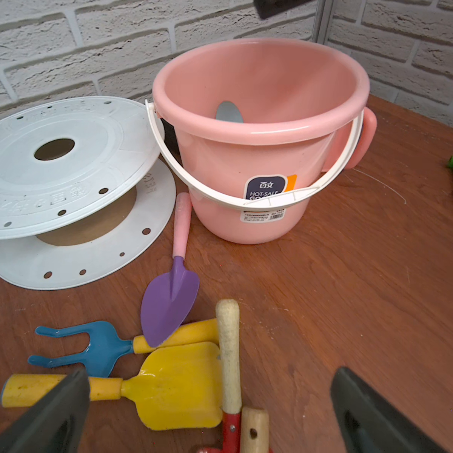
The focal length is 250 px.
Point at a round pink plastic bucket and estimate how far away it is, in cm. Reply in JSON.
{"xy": [296, 87], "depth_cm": 32.8}
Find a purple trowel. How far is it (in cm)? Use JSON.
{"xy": [170, 295], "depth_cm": 30.6}
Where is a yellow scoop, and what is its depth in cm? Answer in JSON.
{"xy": [175, 389], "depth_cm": 24.4}
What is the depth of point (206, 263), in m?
0.34
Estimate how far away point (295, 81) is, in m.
0.33
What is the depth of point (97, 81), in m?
0.46
